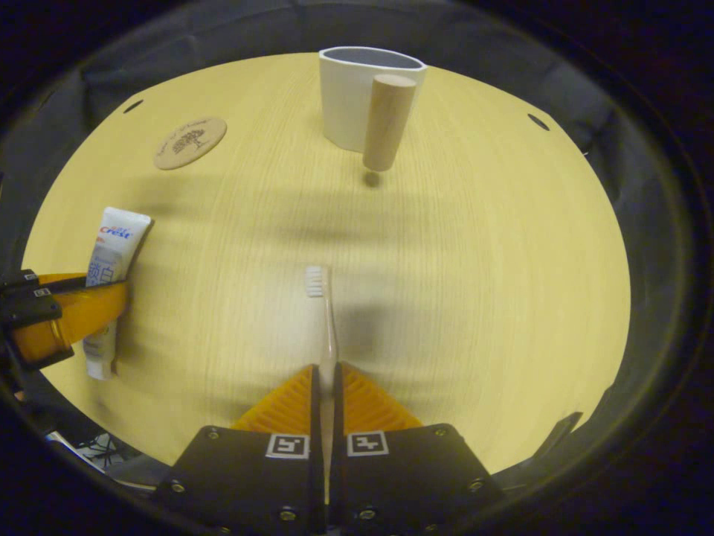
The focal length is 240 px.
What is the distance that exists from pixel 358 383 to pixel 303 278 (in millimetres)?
80

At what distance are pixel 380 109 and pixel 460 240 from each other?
116mm

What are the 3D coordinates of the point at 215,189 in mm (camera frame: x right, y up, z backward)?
(-111, 73, -157)

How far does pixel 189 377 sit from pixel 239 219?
5.32 inches

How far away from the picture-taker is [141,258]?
134 millimetres

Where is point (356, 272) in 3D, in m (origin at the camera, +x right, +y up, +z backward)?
(0.000, -0.003, -0.152)

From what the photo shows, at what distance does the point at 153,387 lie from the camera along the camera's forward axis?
0.109 meters

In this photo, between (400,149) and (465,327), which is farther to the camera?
(400,149)

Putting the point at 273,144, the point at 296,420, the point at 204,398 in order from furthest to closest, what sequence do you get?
the point at 273,144, the point at 204,398, the point at 296,420

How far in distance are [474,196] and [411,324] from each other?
0.442 feet

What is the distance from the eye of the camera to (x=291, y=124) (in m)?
0.184

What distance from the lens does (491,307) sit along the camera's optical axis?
0.155 m

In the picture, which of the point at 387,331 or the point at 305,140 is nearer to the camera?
the point at 387,331

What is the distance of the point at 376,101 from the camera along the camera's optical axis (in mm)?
93

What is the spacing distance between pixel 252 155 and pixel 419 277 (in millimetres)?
175

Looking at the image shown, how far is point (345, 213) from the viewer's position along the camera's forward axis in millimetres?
162

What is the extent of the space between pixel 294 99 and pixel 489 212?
242 mm

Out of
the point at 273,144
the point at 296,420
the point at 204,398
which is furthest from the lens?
the point at 273,144

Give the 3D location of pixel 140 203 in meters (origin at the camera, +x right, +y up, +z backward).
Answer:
(-0.198, 0.072, -0.146)

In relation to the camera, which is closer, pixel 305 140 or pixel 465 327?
pixel 465 327

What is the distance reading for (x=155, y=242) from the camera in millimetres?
140

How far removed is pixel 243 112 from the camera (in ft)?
0.611

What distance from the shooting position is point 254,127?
0.589 feet
